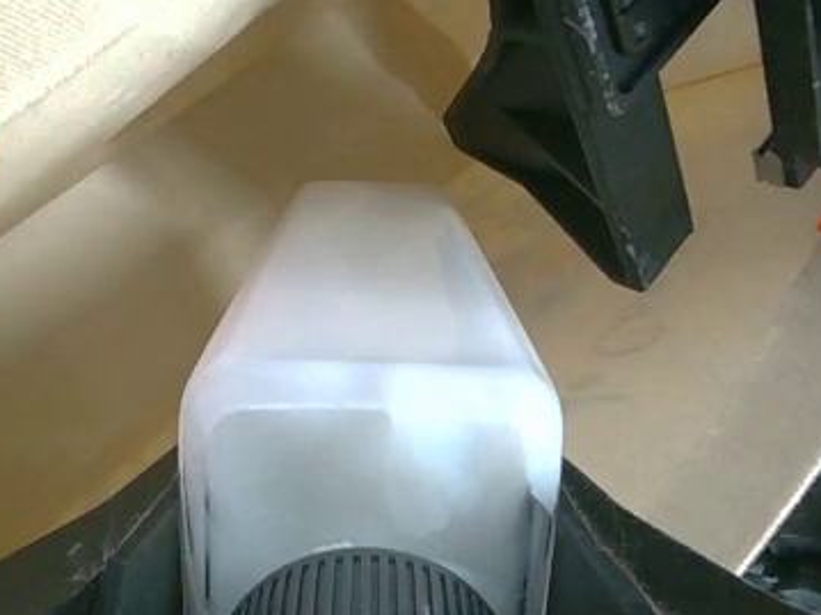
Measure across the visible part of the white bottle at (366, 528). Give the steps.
Real size ≈ 4.3 cm
Opposite edges: (186, 528), (552, 528)
Size in the image = 552 - 186 = 366 px
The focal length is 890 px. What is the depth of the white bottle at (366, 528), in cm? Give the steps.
Depth = focal length × real size / size in the image = 890 × 4.3 / 366 = 10.5 cm
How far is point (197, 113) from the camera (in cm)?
37.0
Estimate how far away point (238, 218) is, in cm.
37.5
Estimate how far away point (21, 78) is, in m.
0.137
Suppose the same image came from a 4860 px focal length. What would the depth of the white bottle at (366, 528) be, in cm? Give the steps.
Depth = focal length × real size / size in the image = 4860 × 4.3 / 366 = 57.1 cm
